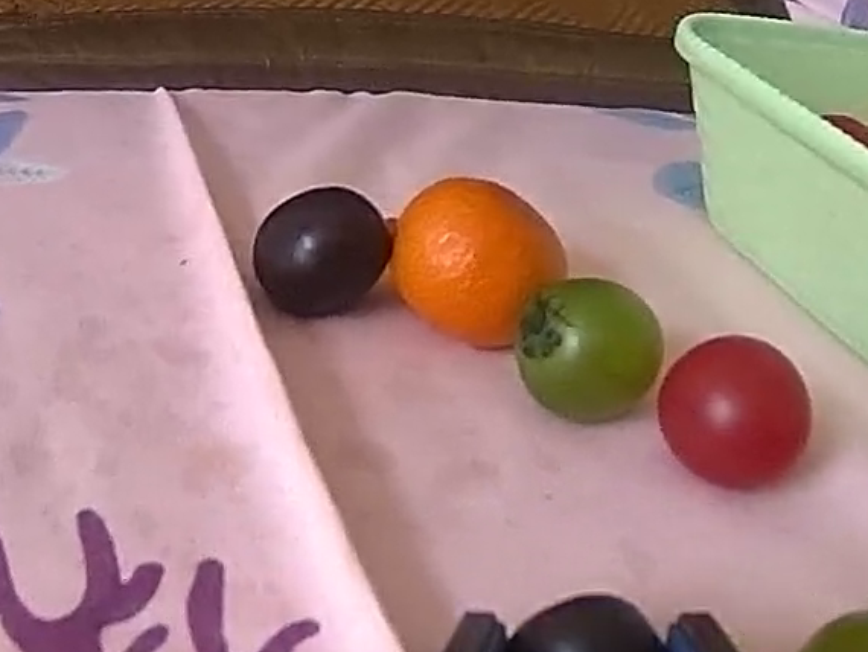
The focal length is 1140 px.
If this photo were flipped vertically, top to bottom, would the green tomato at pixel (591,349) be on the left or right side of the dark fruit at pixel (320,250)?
right
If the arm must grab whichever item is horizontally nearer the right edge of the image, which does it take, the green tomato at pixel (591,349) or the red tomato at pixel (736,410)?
the red tomato
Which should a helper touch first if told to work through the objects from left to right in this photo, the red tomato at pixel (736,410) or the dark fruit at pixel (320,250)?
the dark fruit
